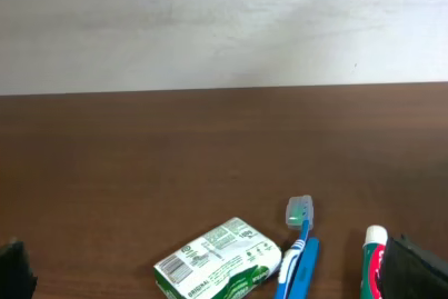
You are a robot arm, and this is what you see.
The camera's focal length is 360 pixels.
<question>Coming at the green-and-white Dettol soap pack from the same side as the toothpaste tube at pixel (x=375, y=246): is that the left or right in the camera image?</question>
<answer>Right</answer>
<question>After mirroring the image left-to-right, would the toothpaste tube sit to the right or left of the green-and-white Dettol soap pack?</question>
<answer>Left</answer>
